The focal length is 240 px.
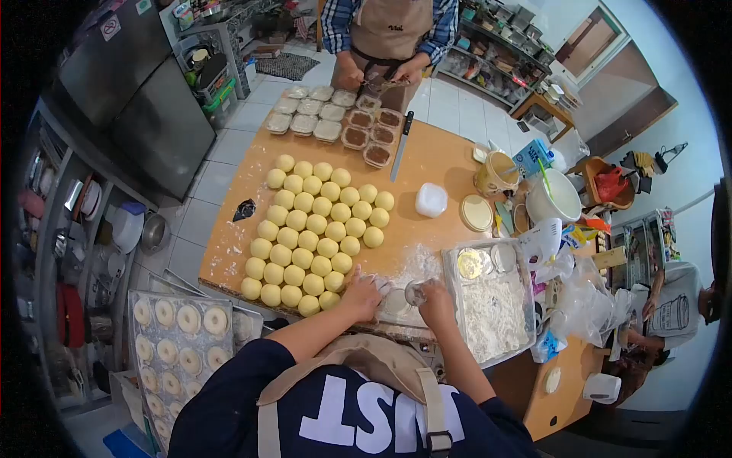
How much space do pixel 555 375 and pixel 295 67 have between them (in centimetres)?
270.4

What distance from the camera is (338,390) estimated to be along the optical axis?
0.206 m

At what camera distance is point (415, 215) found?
0.671m

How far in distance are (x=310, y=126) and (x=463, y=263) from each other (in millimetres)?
601

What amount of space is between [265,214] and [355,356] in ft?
1.530

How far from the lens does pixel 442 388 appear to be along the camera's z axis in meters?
0.231

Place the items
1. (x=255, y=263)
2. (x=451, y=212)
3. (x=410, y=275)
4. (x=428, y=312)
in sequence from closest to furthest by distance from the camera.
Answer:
(x=428, y=312) < (x=255, y=263) < (x=410, y=275) < (x=451, y=212)

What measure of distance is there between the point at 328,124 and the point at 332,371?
0.655m

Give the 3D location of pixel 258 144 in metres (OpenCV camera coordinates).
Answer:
(-0.354, -0.291, 0.636)

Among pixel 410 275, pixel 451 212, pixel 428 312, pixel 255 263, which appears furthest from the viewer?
pixel 451 212

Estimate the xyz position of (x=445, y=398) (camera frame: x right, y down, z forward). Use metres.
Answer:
(0.085, 0.184, 0.213)

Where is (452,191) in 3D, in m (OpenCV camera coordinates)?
(0.263, -0.149, 0.717)

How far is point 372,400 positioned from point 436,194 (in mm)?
553

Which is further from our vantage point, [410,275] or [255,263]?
[410,275]

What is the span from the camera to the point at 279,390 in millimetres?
196

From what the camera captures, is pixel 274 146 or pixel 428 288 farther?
pixel 274 146

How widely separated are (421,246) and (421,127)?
0.438 m

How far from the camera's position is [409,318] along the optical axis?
0.585 meters

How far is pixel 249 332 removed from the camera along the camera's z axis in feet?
1.619

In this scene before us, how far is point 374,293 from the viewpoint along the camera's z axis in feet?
1.719

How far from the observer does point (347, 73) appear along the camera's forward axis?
64.3 centimetres

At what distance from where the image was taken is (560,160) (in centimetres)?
61.4
